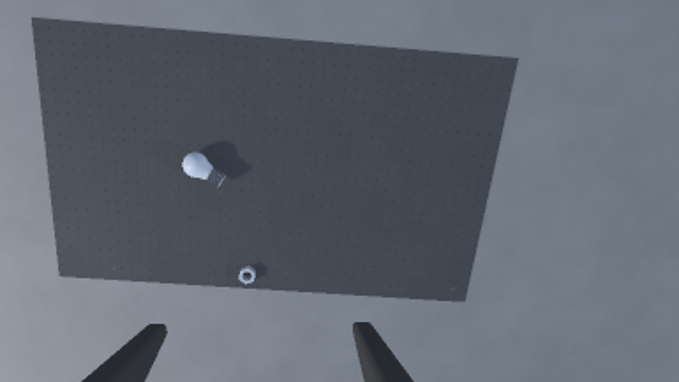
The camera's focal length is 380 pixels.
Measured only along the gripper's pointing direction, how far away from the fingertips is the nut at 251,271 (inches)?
10.8 inches.

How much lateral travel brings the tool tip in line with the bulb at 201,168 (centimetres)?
Left 7.5 centimetres.

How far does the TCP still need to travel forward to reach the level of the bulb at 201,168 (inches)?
10.3 inches.

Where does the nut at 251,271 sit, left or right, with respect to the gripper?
Left.

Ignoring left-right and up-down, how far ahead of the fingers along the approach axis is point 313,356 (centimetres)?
28.7 centimetres.

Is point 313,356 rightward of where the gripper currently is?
Yep.

